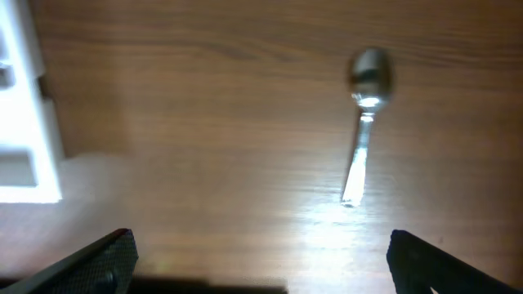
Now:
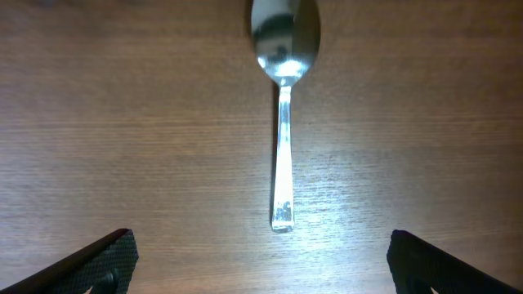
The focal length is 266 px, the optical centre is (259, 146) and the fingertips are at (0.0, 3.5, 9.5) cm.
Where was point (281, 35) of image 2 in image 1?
[370, 82]
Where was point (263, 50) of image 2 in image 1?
[358, 89]
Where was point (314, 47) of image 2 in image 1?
[386, 91]
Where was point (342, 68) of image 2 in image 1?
[403, 103]
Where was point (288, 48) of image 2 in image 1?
[374, 90]
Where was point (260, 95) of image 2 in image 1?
[346, 115]
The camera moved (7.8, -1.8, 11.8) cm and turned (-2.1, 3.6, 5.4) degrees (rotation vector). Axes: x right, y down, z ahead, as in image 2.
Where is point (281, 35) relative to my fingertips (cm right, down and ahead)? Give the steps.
In image 1: (370, 82)
Lens distortion: small
Corrected for the turn = (370, 82) rotated by (2.1, -3.6, -5.4) degrees = (345, 64)
Parallax in x = 345 - 281 = 64 px
Pixels from centre = 345 - 259 = 86 px
Depth = (focal length * move right - pixels from centre * move ahead) / parallax = (266 * 7.8 - 86 * 11.8) / 64 = (2074.8 - 1014.8) / 64 = 1060 / 64 = 16.6 cm
Right of the camera = (x - centre x) * depth / focal length = (281 - 259) * 16.6 / 266 = 1.4 cm
Down from the camera = (y - centre y) * depth / focal length = (35 - 146) * 16.6 / 266 = -6.9 cm
Offset = (right, down, depth) - fingertips = (1.4, -6.9, 16.6) - (0.0, 3.5, 9.5) = (1.4, -10.4, 7.1) cm
If I closed now, would that point be between the fingertips? no
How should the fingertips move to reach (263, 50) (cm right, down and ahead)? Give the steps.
In image 1: (358, 89)
Lens distortion: small
Corrected for the turn = (358, 89) rotated by (2.1, -3.6, -5.4) degrees = (334, 72)
Parallax in x = 334 - 263 = 71 px
Pixels from centre = 334 - 259 = 75 px
Depth = (focal length * move right - pixels from centre * move ahead) / parallax = (266 * 7.8 - 75 * 11.8) / 71 = (2074.8 - 885) / 71 = 1189.8 / 71 = 16.8 cm
Right of the camera = (x - centre x) * depth / focal length = (263 - 259) * 16.8 / 266 = 0.3 cm
Down from the camera = (y - centre y) * depth / focal length = (50 - 146) * 16.8 / 266 = -6.1 cm
Offset = (right, down, depth) - fingertips = (0.3, -6.1, 16.8) - (0.0, 3.5, 9.5) = (0.3, -9.6, 7.3) cm
If I closed now, would that point be between the fingertips? no
